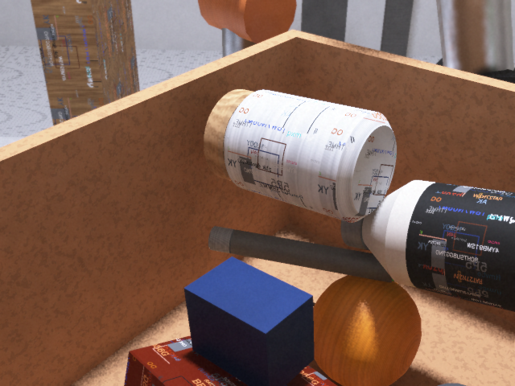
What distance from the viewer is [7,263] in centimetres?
33.1

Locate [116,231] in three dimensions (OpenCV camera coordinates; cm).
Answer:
(-8.6, 2.3, 38.8)

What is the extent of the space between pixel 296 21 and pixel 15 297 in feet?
10.77

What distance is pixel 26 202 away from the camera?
32.8cm

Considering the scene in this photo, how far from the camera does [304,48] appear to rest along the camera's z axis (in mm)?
469

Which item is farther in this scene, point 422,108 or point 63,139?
point 422,108

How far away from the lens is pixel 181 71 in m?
3.29

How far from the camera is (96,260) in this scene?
38.3 centimetres

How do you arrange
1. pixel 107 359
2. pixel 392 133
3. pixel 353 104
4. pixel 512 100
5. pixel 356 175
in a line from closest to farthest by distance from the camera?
pixel 356 175 < pixel 392 133 < pixel 512 100 < pixel 107 359 < pixel 353 104

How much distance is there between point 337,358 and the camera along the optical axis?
0.37 metres

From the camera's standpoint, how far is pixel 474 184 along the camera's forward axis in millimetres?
427

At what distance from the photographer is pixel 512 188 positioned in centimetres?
41.0

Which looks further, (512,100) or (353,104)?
(353,104)

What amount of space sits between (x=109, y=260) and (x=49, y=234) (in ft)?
0.18

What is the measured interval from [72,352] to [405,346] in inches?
7.95

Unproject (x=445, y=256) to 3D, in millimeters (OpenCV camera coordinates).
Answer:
(93, 31, 315)

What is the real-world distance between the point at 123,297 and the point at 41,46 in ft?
3.70
